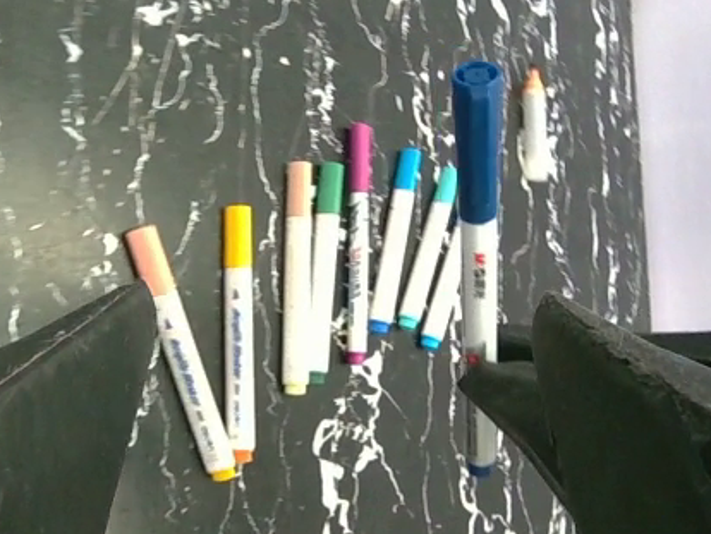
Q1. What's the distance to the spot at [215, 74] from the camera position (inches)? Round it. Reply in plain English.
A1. The spot at [215, 74] is at a depth of 13 in.

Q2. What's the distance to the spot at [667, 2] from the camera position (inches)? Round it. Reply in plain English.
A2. The spot at [667, 2] is at a depth of 32 in.

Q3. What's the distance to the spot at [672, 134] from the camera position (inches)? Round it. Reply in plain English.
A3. The spot at [672, 134] is at a depth of 31 in.

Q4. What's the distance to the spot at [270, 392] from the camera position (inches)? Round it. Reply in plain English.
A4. The spot at [270, 392] is at a depth of 14 in.

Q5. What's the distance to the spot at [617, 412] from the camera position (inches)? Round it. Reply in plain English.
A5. The spot at [617, 412] is at a depth of 4 in.

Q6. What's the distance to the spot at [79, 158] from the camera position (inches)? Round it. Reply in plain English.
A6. The spot at [79, 158] is at a depth of 11 in.

